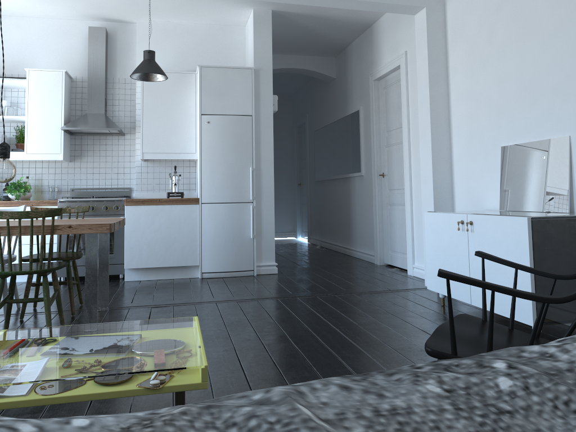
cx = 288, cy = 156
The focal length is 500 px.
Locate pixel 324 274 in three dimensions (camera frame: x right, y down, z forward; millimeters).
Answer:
(407, 1315, 5555)

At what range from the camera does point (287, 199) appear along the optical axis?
1068cm

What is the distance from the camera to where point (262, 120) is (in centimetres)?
578

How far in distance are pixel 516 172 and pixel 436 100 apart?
3.87 feet

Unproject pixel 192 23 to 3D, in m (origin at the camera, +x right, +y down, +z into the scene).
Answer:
(-1.22, -1.70, 6.32)

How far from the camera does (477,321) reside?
1.89 m

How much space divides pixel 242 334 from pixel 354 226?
4173 millimetres

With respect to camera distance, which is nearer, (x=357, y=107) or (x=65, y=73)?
(x=65, y=73)

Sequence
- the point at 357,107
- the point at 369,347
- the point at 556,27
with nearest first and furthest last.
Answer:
the point at 369,347, the point at 556,27, the point at 357,107

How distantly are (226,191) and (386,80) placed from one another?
242 cm

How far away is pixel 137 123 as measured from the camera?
6.07m

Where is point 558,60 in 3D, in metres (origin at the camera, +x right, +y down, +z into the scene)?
(1.83, -0.65, 3.34)

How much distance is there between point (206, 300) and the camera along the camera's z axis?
4202 millimetres

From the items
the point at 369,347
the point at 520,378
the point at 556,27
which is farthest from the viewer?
the point at 556,27

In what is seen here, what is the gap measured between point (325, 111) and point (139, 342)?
459 cm

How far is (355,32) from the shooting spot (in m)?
6.80

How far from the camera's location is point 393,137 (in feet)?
19.6

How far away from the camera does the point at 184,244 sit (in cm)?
540

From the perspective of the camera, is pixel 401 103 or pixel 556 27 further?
pixel 401 103

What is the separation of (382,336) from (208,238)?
2.79 metres

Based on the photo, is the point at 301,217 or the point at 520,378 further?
the point at 301,217

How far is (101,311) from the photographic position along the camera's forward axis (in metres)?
3.83

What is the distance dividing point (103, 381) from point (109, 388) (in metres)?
0.04
